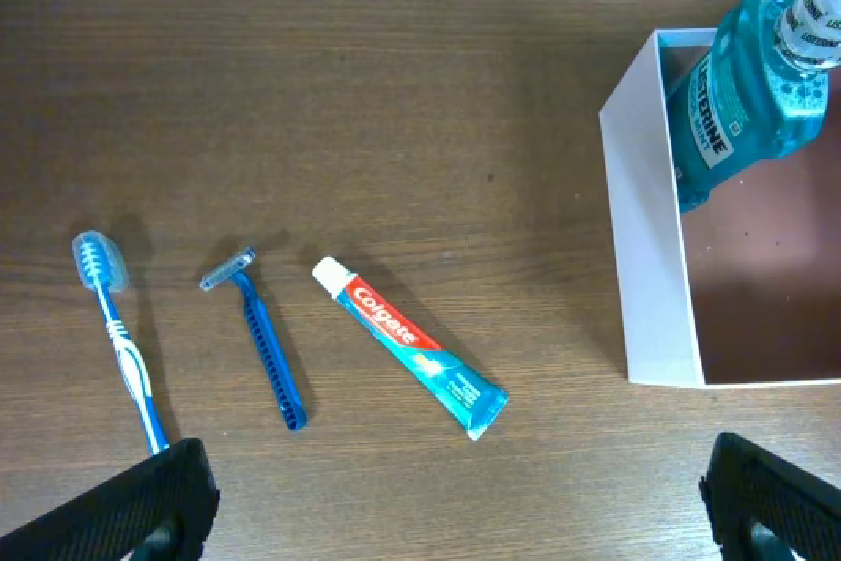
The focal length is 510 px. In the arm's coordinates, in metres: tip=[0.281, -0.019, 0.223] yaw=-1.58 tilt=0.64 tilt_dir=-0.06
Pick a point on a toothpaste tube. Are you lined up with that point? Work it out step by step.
Toothpaste tube: at (468, 394)
Spot straight below the gripper: (446, 405)
Gap right in the image ≈ 0.013 m
Gap up in the image ≈ 0.007 m
Image right, in the arm's axes = (cos(yaw), sin(yaw)) = (cos(-1.58), sin(-1.58)) = (-0.009, -1.000)
Image up, in the arm's axes = (-sin(yaw), cos(yaw)) = (1.000, -0.009)
Move = gap right * image right + gap up * image up = 0.013 * (-0.009, -1.000) + 0.007 * (1.000, -0.009) = (0.007, -0.013) m
Target = tip + move = (0.281, -0.019) + (0.007, -0.013) = (0.288, -0.032) m
Distance to move = sqrt(0.007^2 + (-0.013)^2) = 0.015 m
Lined up (within 0.02 m)? 0.015 < 0.02, so yes
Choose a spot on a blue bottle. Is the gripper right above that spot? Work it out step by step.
Blue bottle: at (748, 101)
Spot straight below the gripper: (446, 405)
Gap right in the image ≈ 0.136 m
Gap up in the image ≈ 0.143 m
Image right, in the arm's axes = (cos(yaw), sin(yaw)) = (cos(-1.58), sin(-1.58)) = (-0.009, -1.000)
Image up, in the arm's axes = (-sin(yaw), cos(yaw)) = (1.000, -0.009)
Move = gap right * image right + gap up * image up = 0.136 * (-0.009, -1.000) + 0.143 * (1.000, -0.009) = (0.142, -0.137) m
Target = tip + move = (0.281, -0.019) + (0.142, -0.137) = (0.423, -0.156) m
Distance to move = sqrt(0.142^2 + (-0.137)^2) = 0.197 m
Lined up (within 0.02 m)? 0.197 >= 0.02, so no
